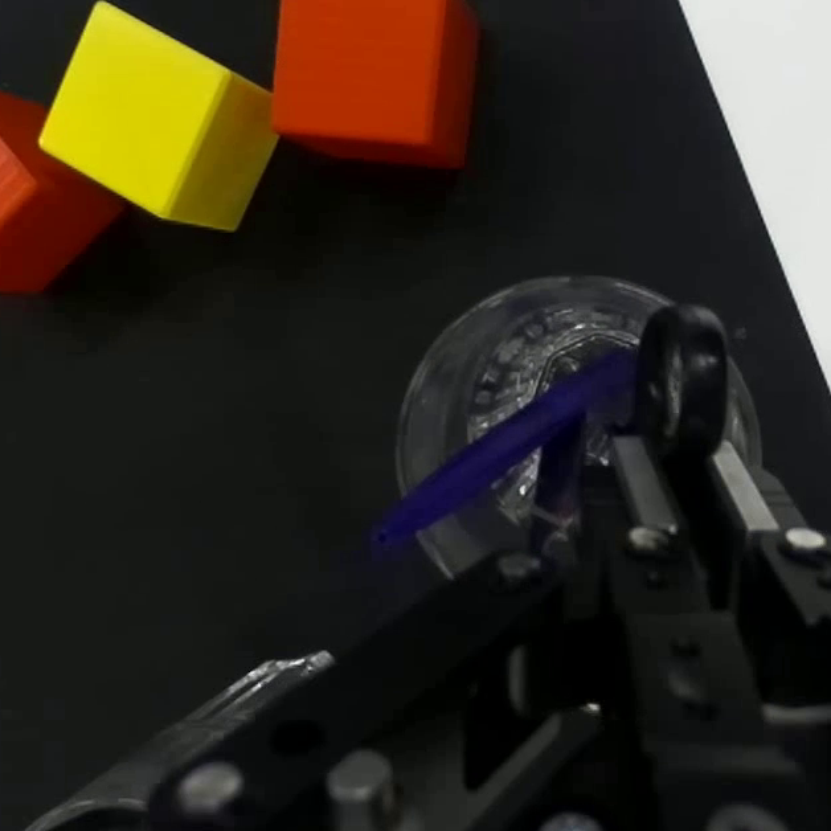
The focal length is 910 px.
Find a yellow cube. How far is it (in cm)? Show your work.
Position in the image: (159, 129)
Endpoints: (122, 196), (200, 53)
Size in the image = sqrt((200 - 122)^2 + (196 - 53)^2) = 163 px
True size ≈ 5.0 cm
Distance = focal length * true size / size in the image = 910 * 5.0 / 163 = 27.9 cm
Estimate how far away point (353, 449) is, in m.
0.328
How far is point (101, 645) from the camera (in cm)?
35.4
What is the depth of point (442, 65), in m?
0.264
